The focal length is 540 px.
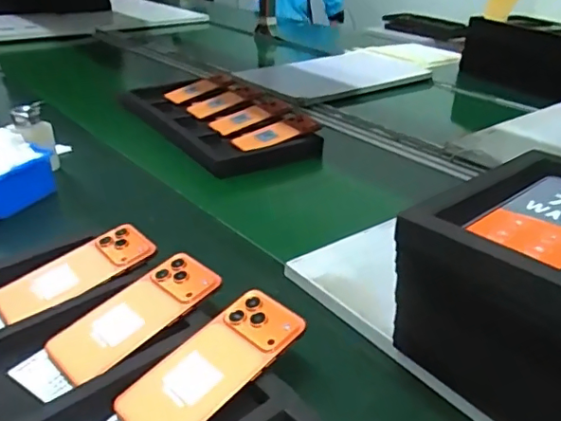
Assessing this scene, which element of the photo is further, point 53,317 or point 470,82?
point 470,82

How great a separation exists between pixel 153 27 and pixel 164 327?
1815 millimetres

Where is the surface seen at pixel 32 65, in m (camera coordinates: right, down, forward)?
(-0.817, -0.477, 1.794)

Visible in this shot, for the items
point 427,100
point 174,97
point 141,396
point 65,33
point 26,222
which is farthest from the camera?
point 65,33

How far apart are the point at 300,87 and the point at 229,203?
0.615m

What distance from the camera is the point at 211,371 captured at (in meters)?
0.458

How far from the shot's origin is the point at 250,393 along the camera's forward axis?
0.445 metres

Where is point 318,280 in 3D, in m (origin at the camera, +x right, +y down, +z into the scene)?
(0.043, 0.078, 0.596)

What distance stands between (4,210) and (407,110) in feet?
3.237

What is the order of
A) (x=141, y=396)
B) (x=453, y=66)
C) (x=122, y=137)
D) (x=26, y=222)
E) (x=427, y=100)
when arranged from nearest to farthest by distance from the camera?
(x=141, y=396), (x=26, y=222), (x=122, y=137), (x=427, y=100), (x=453, y=66)

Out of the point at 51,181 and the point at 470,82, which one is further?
the point at 470,82

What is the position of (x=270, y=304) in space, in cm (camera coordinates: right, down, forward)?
(-0.9, 8.9, 50.6)

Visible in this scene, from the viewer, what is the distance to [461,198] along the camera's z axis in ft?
1.377

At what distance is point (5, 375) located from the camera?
0.490 meters

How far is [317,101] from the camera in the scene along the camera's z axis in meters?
1.247

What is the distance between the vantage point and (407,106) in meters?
1.388

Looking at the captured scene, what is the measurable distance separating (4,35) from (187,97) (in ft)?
2.945

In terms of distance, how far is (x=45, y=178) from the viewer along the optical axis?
804 mm

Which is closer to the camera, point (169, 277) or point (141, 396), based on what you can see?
point (141, 396)

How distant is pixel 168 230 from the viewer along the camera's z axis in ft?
2.555

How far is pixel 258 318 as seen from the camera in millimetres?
497

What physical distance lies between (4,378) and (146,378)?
0.439ft

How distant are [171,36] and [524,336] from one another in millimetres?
1962
